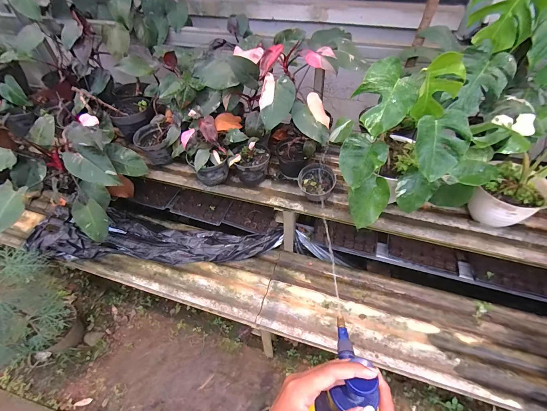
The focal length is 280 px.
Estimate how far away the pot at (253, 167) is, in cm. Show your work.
Endpoints: (240, 180), (270, 153)
True size ≈ 16.0 cm
Apparent size = √((270 − 240)² + (180 − 153)²) = 40 px
Distance from the camera = focal length × true size / apparent size = 280 × 16.0 / 40 = 112.0 cm
